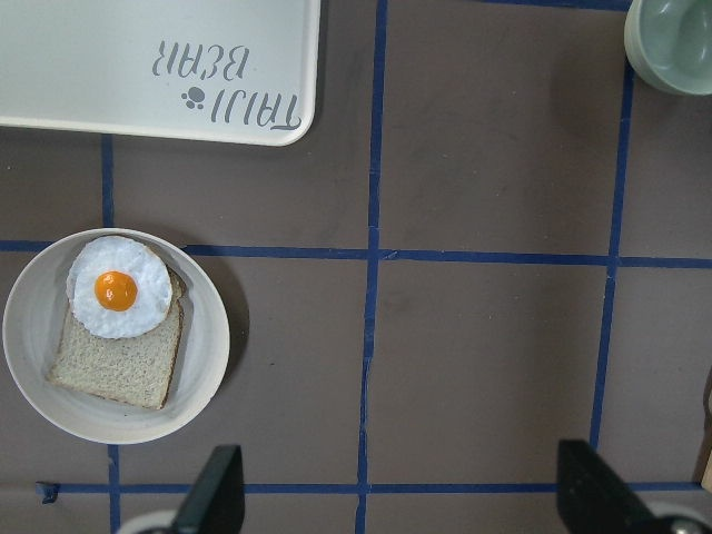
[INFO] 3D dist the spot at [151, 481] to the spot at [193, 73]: 15.4 in
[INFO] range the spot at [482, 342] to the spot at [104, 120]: 16.1 in
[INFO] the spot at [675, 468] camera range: 21.4 in
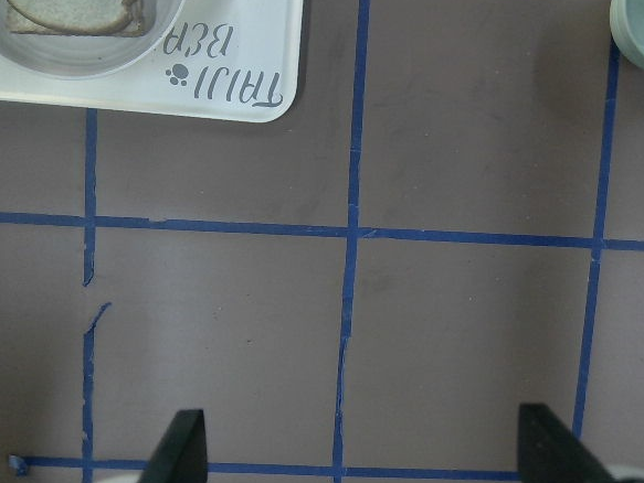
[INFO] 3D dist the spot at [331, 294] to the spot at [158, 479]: 15.1 in
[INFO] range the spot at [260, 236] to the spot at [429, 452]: 10.7 in
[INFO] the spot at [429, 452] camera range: 20.3 in
